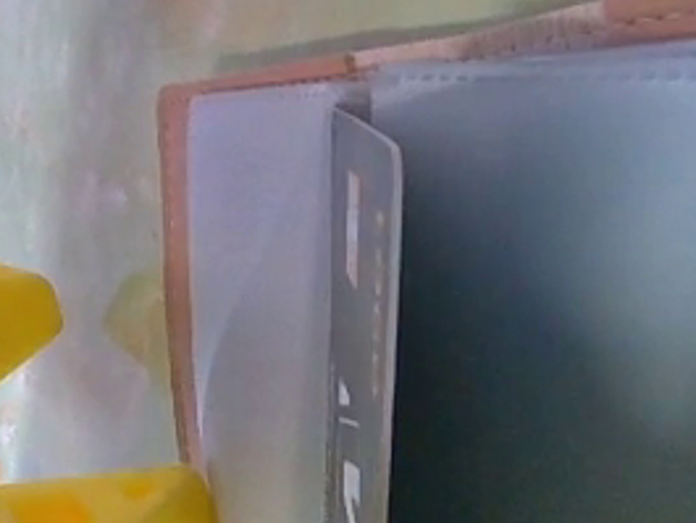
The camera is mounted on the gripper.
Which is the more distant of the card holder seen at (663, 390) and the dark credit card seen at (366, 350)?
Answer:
dark credit card
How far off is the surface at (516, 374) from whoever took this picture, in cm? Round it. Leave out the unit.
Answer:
10
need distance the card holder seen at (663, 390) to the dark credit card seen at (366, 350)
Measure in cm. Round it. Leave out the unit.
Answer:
3
